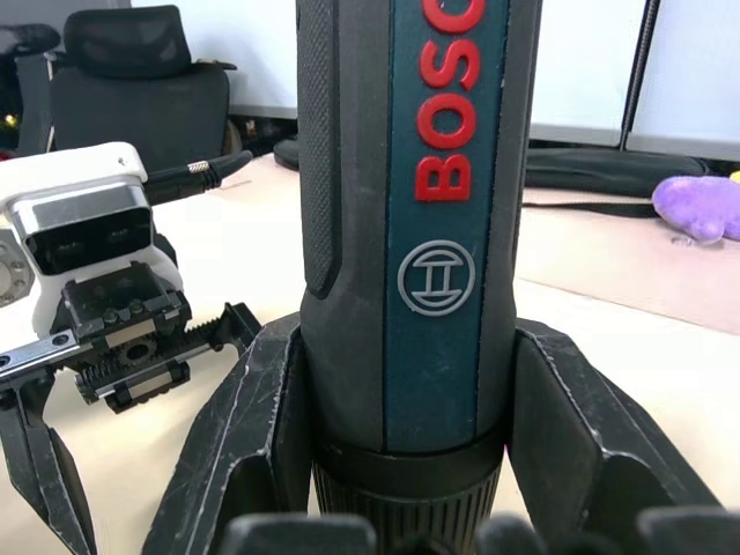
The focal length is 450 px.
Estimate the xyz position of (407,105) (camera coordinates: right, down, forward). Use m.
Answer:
(0.005, -0.022, 0.061)

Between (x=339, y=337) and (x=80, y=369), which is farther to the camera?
(x=80, y=369)

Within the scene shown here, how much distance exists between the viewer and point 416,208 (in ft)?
0.208

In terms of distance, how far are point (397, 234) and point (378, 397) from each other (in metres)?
0.026

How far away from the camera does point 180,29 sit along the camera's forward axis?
1.064 m

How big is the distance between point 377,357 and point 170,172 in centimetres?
15.3

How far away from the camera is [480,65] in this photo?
61 mm

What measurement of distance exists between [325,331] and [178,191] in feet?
0.469

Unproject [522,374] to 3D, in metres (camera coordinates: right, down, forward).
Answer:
(0.026, 0.018, 0.078)

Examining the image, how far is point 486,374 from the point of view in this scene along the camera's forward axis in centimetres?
7.3

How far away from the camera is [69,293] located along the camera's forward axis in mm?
171

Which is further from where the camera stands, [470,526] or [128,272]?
[128,272]

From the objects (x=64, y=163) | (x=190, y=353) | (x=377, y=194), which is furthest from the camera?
(x=190, y=353)

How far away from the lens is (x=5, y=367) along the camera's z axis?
0.156 m

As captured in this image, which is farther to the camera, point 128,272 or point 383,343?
point 128,272

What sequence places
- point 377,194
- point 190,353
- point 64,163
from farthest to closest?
point 190,353 > point 64,163 > point 377,194

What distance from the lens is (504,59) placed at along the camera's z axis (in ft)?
0.202

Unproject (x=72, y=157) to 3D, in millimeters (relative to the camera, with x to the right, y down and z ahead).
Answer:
(-103, -39, 154)

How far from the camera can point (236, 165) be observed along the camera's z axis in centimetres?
21.0

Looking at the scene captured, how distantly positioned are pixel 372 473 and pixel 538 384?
3.1 cm

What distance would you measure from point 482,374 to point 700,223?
0.458 metres

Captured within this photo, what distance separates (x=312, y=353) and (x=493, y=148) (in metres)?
0.042

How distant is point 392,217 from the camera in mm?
63
